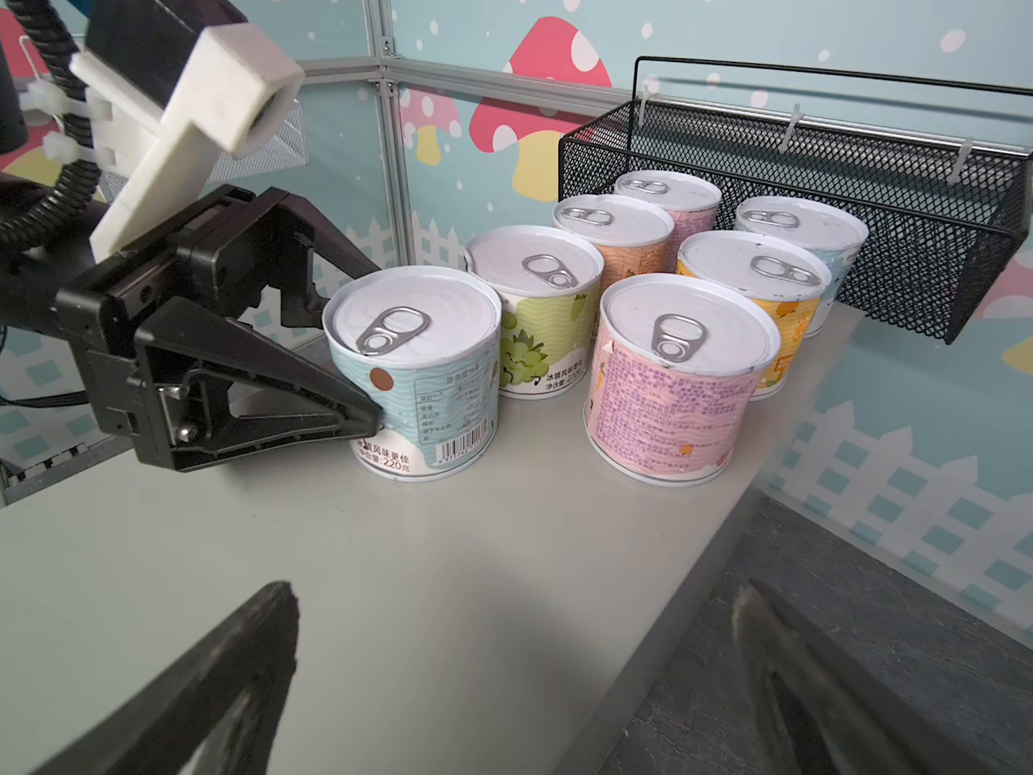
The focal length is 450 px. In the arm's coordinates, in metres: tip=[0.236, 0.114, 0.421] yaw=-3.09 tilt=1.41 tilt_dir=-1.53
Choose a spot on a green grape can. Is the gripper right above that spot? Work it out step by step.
Green grape can: at (540, 265)
Going straight down, the gripper lands at: (497, 731)
Gap right in the picture ≈ 0.018 m
Gap up in the picture ≈ 0.167 m
Picture right, in the arm's axes = (cos(yaw), sin(yaw)) = (cos(-3.09), sin(-3.09)) = (-0.999, -0.052)
Picture up, in the arm's axes = (-sin(yaw), cos(yaw)) = (0.052, -0.999)
Move = gap right * picture right + gap up * picture up = 0.018 * (-0.999, -0.052) + 0.167 * (0.052, -0.999) = (-0.009, -0.168) m
Goal = tip + move = (0.236, 0.114) + (-0.009, -0.168) = (0.227, -0.054) m
Distance to move = sqrt((-0.009)^2 + (-0.168)^2) = 0.168 m
Lined up (within 0.02 m)? 0.168 >= 0.02, so no
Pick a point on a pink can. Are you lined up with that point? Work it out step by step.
Pink can: at (687, 340)
Going straight down, the gripper lands at: (497, 731)
Gap right in the picture ≈ 0.073 m
Gap up in the picture ≈ 0.104 m
Picture right, in the arm's axes = (cos(yaw), sin(yaw)) = (cos(-3.09), sin(-3.09)) = (-0.999, -0.052)
Picture up, in the arm's axes = (-sin(yaw), cos(yaw)) = (0.052, -0.999)
Move = gap right * picture right + gap up * picture up = 0.073 * (-0.999, -0.052) + 0.104 * (0.052, -0.999) = (-0.068, -0.108) m
Goal = tip + move = (0.236, 0.114) + (-0.068, -0.108) = (0.168, 0.006) m
Distance to move = sqrt((-0.068)^2 + (-0.108)^2) = 0.128 m
Lined up (within 0.02 m)? 0.128 >= 0.02, so no
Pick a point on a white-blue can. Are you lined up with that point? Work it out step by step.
White-blue can: at (412, 321)
Going straight down, the gripper lands at: (497, 731)
Gap right in the picture ≈ -0.040 m
Gap up in the picture ≈ 0.117 m
Picture right, in the arm's axes = (cos(yaw), sin(yaw)) = (cos(-3.09), sin(-3.09)) = (-0.999, -0.052)
Picture up, in the arm's axes = (-sin(yaw), cos(yaw)) = (0.052, -0.999)
Move = gap right * picture right + gap up * picture up = -0.040 * (-0.999, -0.052) + 0.117 * (0.052, -0.999) = (0.046, -0.115) m
Goal = tip + move = (0.236, 0.114) + (0.046, -0.115) = (0.282, -0.001) m
Distance to move = sqrt(0.046^2 + (-0.115)^2) = 0.124 m
Lined up (within 0.02 m)? 0.124 >= 0.02, so no
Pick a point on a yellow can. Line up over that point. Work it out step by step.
Yellow can: at (758, 265)
Going straight down, the gripper lands at: (497, 731)
Gap right in the picture ≈ 0.135 m
Gap up in the picture ≈ 0.172 m
Picture right, in the arm's axes = (cos(yaw), sin(yaw)) = (cos(-3.09), sin(-3.09)) = (-0.999, -0.052)
Picture up, in the arm's axes = (-sin(yaw), cos(yaw)) = (0.052, -0.999)
Move = gap right * picture right + gap up * picture up = 0.135 * (-0.999, -0.052) + 0.172 * (0.052, -0.999) = (-0.126, -0.179) m
Goal = tip + move = (0.236, 0.114) + (-0.126, -0.179) = (0.110, -0.065) m
Distance to move = sqrt((-0.126)^2 + (-0.179)^2) = 0.219 m
Already lined up (within 0.02 m)? 0.219 >= 0.02, so no
